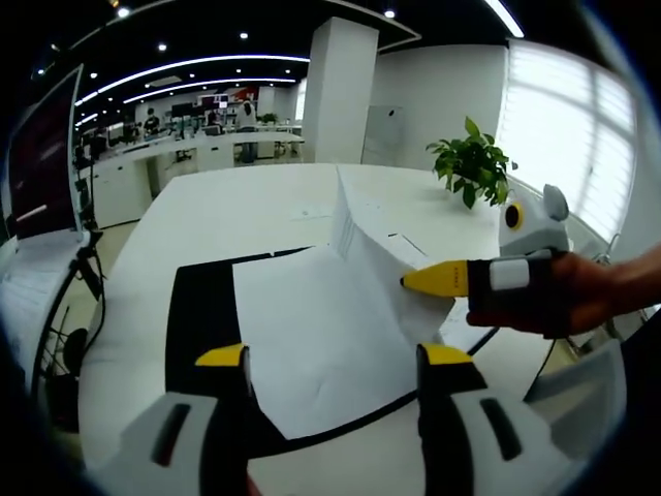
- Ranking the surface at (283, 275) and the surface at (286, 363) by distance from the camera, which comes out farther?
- the surface at (283, 275)
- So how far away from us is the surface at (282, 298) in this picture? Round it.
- 30 centimetres
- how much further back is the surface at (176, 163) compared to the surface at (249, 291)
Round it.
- 352 centimetres
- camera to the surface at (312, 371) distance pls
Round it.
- 21 centimetres
